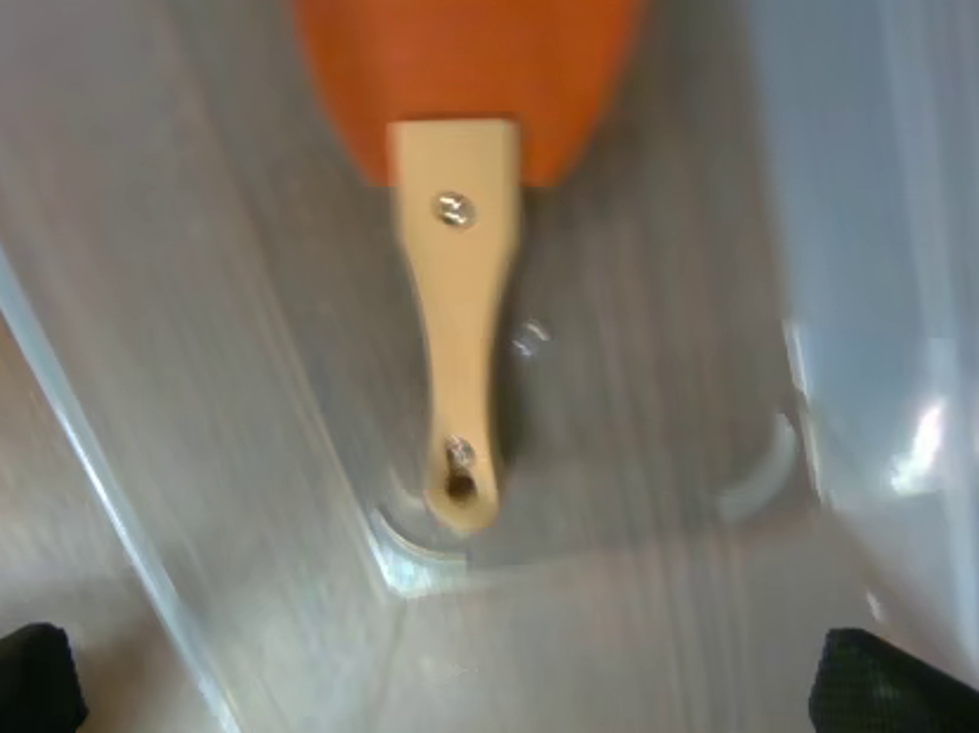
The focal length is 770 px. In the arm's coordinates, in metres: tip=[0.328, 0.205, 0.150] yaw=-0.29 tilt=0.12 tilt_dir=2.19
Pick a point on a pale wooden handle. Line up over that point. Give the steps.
Pale wooden handle: pixel (452, 152)
Spot straight below the gripper: (487, 332)
Offset right in the picture ~ -0.011 m
Offset up in the picture ~ 0.052 m
Picture right, in the arm's axes = (cos(yaw), sin(yaw)) = (cos(-0.29), sin(-0.29)) = (0.958, -0.286)
Picture up, in the arm's axes = (-sin(yaw), cos(yaw)) = (0.286, 0.958)
Move = offset right * picture right + offset up * picture up = -0.011 * (0.958, -0.286) + 0.052 * (0.286, 0.958) = (0.004, 0.053) m
Target = tip + move = (0.328, 0.205) + (0.004, 0.053) = (0.332, 0.258) m
Distance to move = sqrt(0.004**2 + 0.053**2) = 0.053 m
Already lined up (within 0.02 m)? 0.053 >= 0.02, so no
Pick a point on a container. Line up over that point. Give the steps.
Container: pixel (767, 329)
Spot straight below the gripper: (487, 332)
Offset right in the picture ~ 0.088 m
Offset up in the picture ~ -0.002 m
Picture right, in the arm's axes = (cos(yaw), sin(yaw)) = (cos(-0.29), sin(-0.29)) = (0.958, -0.286)
Picture up, in the arm's axes = (-sin(yaw), cos(yaw)) = (0.286, 0.958)
Move = offset right * picture right + offset up * picture up = 0.088 * (0.958, -0.286) + (-0.002) * (0.286, 0.958) = (0.084, -0.027) m
Target = tip + move = (0.328, 0.205) + (0.084, -0.027) = (0.412, 0.178) m
Distance to move = sqrt(0.084**2 + (-0.027)**2) = 0.088 m
Already lined up (within 0.02 m)? 0.088 >= 0.02, so no
